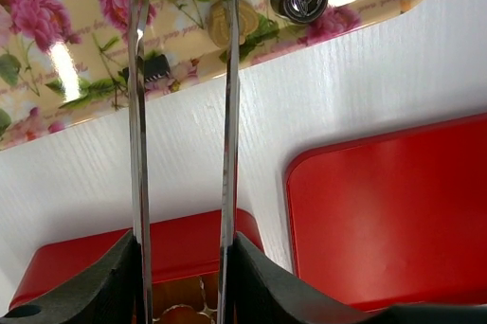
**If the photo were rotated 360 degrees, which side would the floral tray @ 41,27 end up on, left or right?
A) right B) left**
B) left

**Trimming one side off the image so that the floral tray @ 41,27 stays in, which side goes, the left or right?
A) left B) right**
B) right

